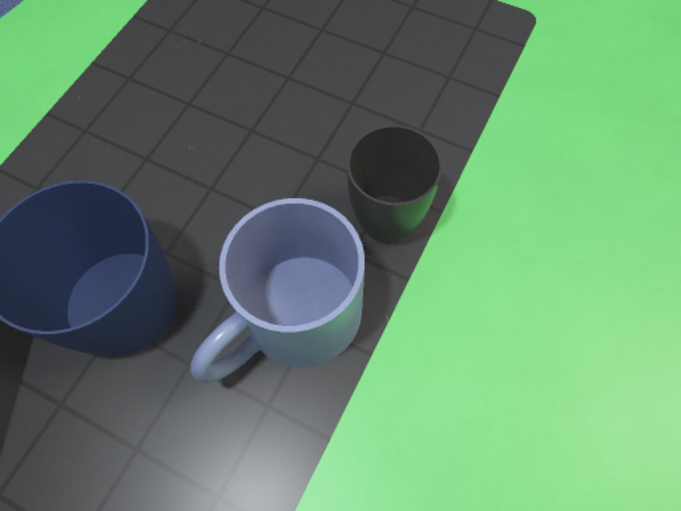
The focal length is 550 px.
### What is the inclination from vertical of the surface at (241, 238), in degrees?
1

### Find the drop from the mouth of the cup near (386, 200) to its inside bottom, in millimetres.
64

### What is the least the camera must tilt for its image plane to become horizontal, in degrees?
24

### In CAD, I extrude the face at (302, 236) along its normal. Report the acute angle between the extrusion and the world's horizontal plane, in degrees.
0

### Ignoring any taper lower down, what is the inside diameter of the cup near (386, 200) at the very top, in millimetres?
50

